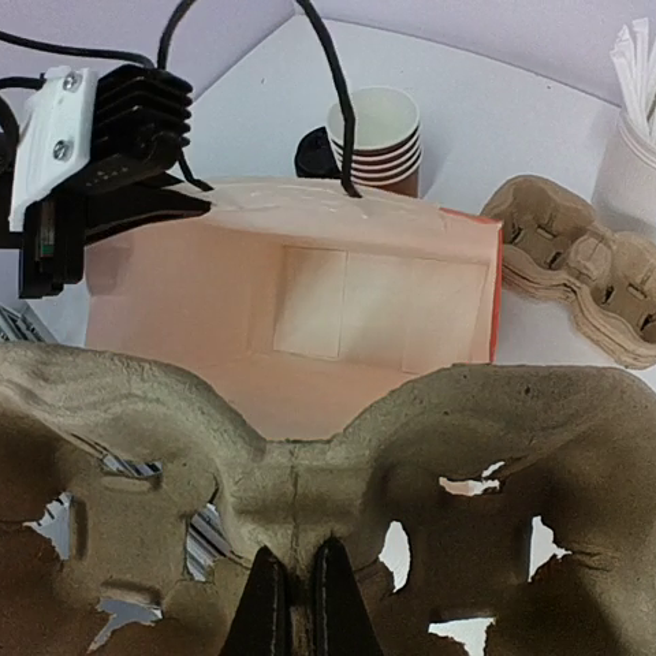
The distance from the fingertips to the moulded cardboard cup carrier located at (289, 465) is 25 mm.
